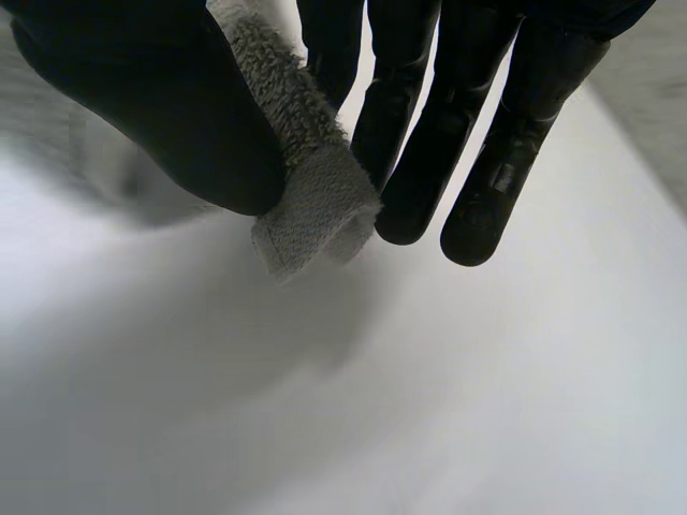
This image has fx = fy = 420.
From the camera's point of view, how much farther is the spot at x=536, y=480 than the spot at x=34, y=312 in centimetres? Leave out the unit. 8.5
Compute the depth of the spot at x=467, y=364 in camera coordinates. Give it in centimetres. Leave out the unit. 31.0
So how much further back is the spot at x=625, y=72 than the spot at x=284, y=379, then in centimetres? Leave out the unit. 30.3
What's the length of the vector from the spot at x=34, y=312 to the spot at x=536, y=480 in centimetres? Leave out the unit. 32.0
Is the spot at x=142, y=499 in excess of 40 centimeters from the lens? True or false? false
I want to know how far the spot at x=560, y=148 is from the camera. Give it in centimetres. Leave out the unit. 46.2
